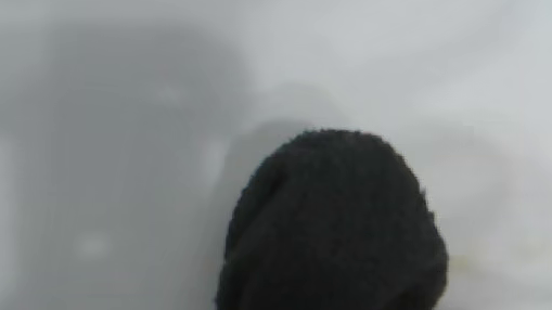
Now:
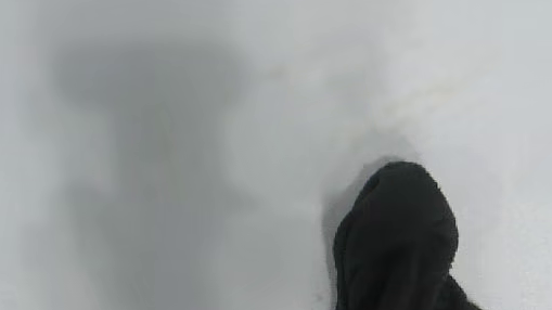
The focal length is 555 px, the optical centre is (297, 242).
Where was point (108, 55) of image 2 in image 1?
[77, 146]
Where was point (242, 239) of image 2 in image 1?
out of view
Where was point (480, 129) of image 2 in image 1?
out of view
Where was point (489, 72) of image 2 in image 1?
out of view
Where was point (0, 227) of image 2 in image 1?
out of view
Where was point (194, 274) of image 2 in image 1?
out of view
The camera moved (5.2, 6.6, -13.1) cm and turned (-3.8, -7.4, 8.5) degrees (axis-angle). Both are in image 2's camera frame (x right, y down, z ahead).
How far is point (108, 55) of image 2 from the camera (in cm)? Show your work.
Match in image 1: (77, 146)
Lens distortion: small
Without the rotation = (77, 146) rotated by (3.8, 7.4, -8.5) degrees = (140, 140)
Parallax in y = 140 − 55 = 85 px
Pixels from centre = 140 − 242 = -102 px
Depth = (focal length × move down − pixels from centre × move ahead) / parallax = (555 × 6.6 − (-102) × (-13.1)) / 85 = (3663 − 1336.2) / 85 = 2326.8 / 85 = 27.4 cm
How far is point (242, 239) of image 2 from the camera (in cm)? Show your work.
Match in image 1: out of view, so can't triangulate
Depth by eye ≈ 26.5 cm
